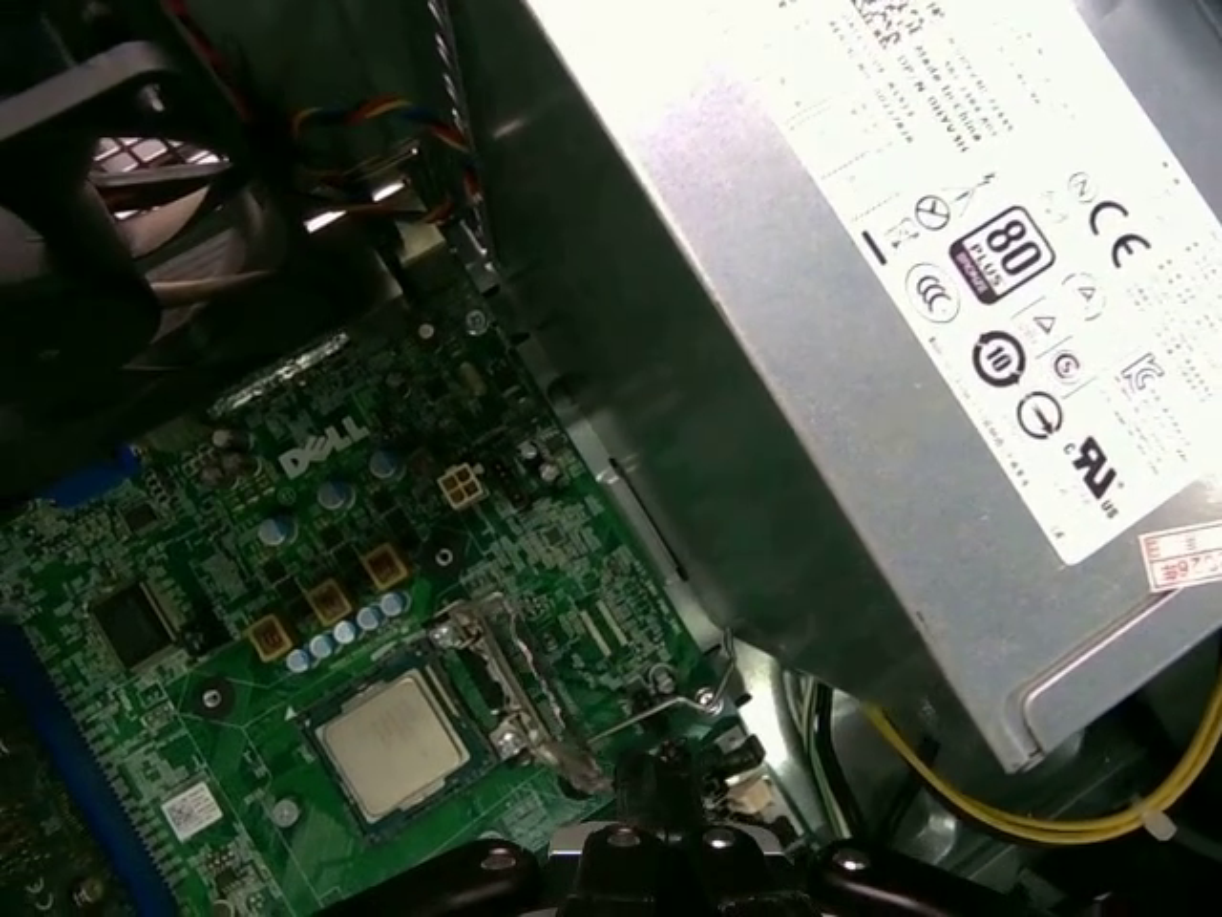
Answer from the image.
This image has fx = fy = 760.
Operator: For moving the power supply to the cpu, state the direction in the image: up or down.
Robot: Down
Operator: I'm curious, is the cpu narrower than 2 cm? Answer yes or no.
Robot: No
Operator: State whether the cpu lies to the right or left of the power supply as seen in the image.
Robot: Left
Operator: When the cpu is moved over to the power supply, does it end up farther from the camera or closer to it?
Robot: Closer
